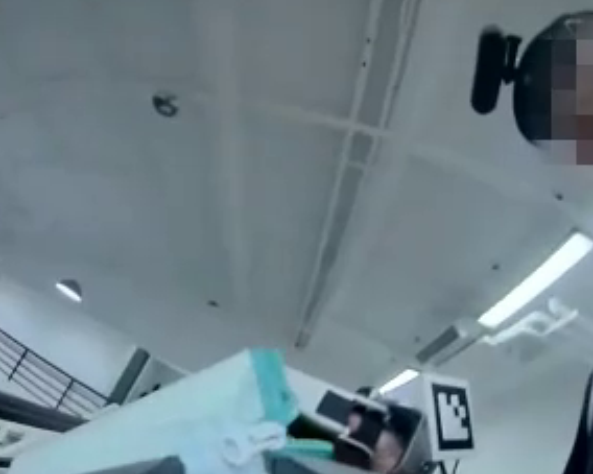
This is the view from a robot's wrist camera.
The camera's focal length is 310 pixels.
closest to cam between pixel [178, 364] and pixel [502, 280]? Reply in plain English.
pixel [502, 280]
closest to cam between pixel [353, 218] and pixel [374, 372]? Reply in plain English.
pixel [353, 218]
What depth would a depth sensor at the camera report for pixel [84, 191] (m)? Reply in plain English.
4.07 metres from the camera.
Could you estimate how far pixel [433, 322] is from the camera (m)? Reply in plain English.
It's 3.83 metres away.
